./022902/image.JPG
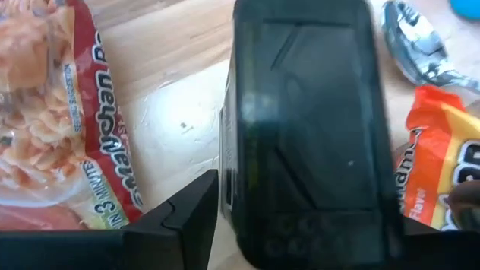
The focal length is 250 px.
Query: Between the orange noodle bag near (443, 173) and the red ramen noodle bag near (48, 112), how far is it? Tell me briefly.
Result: roughly 15.1 centimetres
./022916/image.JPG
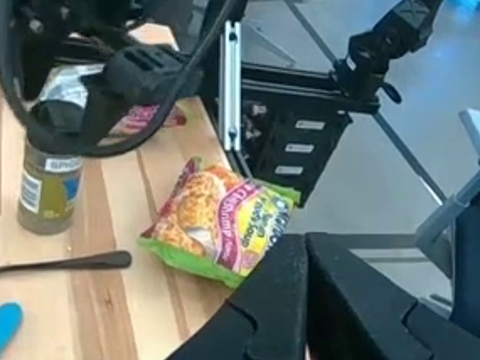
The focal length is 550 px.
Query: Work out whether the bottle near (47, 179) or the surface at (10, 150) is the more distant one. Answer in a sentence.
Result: The surface at (10, 150) is further.
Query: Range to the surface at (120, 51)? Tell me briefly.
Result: Roughly 32.5 centimetres.
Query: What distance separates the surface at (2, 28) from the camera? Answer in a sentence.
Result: That's 28.5 centimetres.
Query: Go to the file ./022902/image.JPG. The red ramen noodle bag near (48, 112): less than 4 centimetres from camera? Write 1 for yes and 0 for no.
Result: 0
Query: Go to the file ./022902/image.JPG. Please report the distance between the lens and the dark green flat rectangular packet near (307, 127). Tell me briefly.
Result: Looks like 4.5 centimetres.
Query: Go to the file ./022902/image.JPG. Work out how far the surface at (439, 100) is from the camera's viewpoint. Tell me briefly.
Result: Approximately 10.2 centimetres.
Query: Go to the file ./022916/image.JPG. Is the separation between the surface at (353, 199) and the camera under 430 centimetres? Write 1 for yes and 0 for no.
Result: 1
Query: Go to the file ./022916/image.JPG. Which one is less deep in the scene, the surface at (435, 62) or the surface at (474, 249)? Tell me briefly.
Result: the surface at (474, 249)
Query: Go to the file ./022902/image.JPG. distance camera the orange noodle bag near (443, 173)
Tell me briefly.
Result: Looks like 10.0 centimetres.
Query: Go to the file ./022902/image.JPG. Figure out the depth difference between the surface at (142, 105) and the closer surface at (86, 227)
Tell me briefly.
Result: About 4.9 centimetres.
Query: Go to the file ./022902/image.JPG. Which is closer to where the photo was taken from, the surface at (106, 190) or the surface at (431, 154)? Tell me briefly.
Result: The surface at (106, 190), I think.
